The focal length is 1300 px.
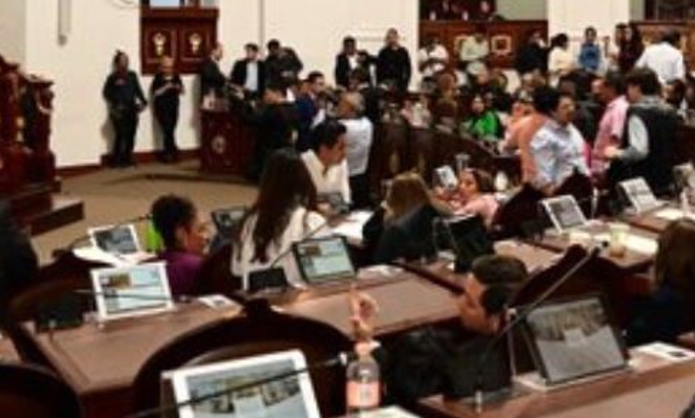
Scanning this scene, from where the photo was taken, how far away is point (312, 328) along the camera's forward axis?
3.44 metres

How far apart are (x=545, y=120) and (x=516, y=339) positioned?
17.7ft

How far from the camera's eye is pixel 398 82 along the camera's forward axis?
15.9 m

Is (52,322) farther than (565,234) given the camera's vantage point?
No

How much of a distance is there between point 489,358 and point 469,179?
4.51 m

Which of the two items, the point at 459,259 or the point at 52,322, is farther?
the point at 459,259

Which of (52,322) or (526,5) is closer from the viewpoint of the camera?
(52,322)

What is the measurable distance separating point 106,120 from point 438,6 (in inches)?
221

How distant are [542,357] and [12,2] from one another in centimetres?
1264

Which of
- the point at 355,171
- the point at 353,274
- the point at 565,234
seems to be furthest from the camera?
the point at 355,171

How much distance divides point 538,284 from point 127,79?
1154 centimetres

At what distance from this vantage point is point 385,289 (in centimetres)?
489

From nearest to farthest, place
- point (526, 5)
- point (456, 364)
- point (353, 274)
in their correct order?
point (456, 364) < point (353, 274) < point (526, 5)

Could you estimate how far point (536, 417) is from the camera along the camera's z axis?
3057 millimetres

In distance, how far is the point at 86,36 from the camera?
15451 millimetres

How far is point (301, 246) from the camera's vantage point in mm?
4965

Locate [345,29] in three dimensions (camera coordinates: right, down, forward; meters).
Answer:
(-0.02, -2.41, 17.56)

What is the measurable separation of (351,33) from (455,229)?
12637 millimetres

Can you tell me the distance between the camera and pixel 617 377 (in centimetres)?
332

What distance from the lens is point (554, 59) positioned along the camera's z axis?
57.8 feet

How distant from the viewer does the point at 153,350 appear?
3958mm

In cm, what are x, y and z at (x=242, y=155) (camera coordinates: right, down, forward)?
(-116, -61, 1488)

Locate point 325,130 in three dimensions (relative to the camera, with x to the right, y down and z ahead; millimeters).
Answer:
(-121, -445, 7493)
